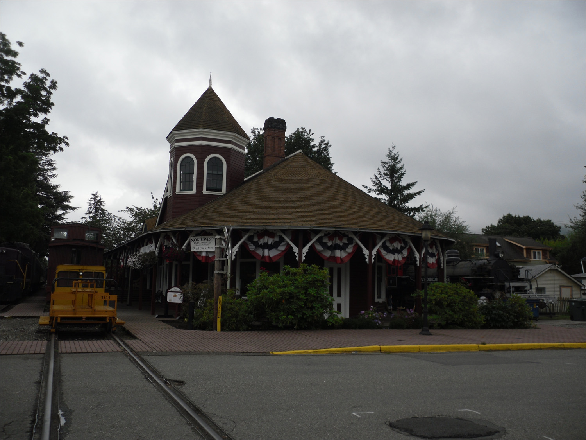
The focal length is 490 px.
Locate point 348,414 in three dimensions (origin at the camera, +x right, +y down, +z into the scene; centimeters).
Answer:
(64, 222, 563)

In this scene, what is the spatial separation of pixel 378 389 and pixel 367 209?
13.1 m

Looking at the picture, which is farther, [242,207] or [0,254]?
[242,207]

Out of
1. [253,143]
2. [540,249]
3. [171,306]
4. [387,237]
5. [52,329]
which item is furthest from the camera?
[253,143]

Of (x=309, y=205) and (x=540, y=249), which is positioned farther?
(x=309, y=205)

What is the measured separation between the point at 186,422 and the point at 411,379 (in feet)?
13.5

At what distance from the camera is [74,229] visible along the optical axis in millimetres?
20891

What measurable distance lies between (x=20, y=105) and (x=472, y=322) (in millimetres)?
16428

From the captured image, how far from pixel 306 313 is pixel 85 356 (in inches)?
283

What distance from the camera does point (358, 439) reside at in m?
4.77

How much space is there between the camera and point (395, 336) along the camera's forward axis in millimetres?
14117

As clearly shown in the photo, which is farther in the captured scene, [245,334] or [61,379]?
[245,334]

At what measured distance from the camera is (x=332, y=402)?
620cm

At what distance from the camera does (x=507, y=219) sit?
74.9 feet

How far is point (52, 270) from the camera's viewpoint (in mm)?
19641

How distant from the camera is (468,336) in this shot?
564 inches

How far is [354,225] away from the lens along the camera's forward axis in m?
17.3

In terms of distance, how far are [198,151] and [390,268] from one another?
1138 cm

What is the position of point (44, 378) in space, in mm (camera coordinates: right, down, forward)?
(-3473, 2215, 6887)

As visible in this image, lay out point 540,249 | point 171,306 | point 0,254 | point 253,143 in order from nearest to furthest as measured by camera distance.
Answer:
point 0,254 < point 540,249 < point 171,306 < point 253,143

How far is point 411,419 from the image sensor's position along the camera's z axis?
5527 mm

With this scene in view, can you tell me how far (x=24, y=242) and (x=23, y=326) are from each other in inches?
185

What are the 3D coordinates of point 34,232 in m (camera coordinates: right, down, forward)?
(-1.98, 0.09, 3.78)
